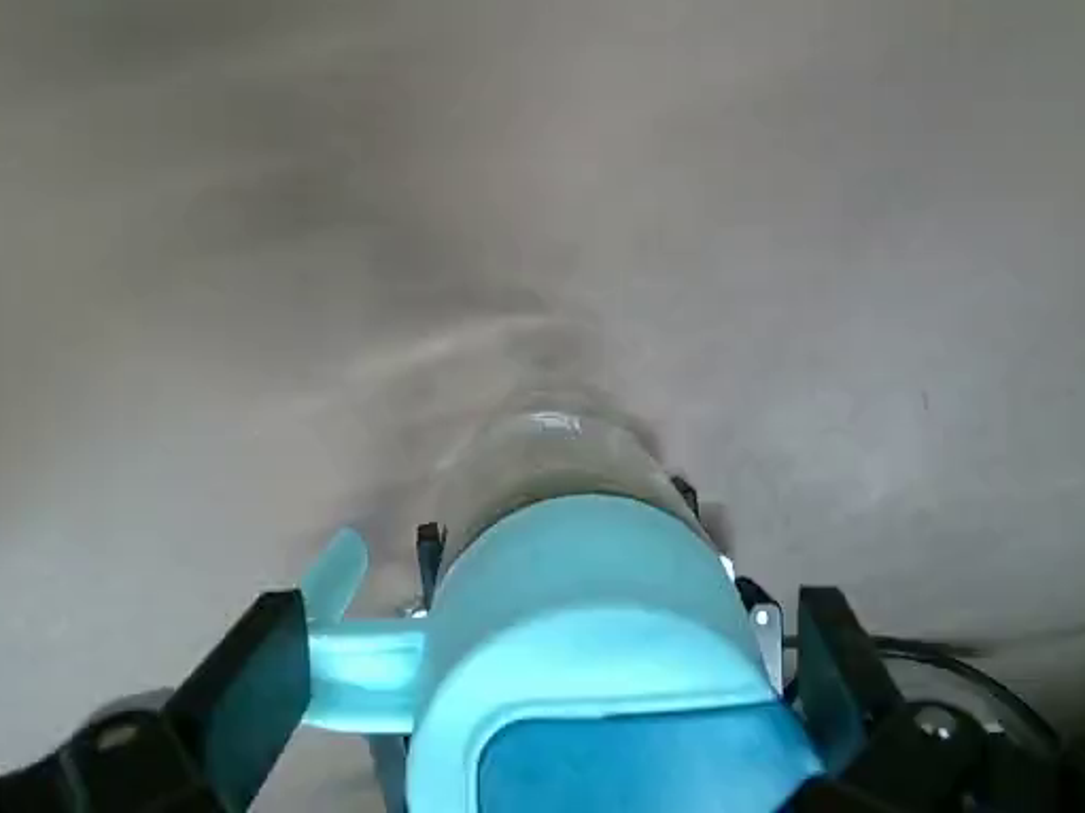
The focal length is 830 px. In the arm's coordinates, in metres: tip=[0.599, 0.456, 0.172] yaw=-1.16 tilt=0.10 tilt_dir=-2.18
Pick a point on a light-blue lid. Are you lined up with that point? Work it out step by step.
Light-blue lid: at (601, 642)
Spot straight below the gripper: (556, 594)
Offset right in the picture ≈ 0.008 m
Offset up in the picture ≈ 0.008 m (measured parallel to the ground, though from here the point appears below the landing spot)
Picture right, in the arm's axes = (cos(yaw), sin(yaw)) = (cos(-1.16), sin(-1.16)) = (0.399, -0.917)
Picture up, in the arm's axes = (-sin(yaw), cos(yaw)) = (0.917, 0.399)
Move = offset right × picture right + offset up × picture up = 0.008 × (0.399, -0.917) + 0.008 × (0.917, 0.399) = (0.011, -0.004) m
New position = tip + move = (0.599, 0.456) + (0.011, -0.004) = (0.610, 0.452) m
Length of the move = √(0.011² + (-0.004)²) = 0.012 m
Lined up (within 0.02 m)? 0.012 < 0.02, so yes
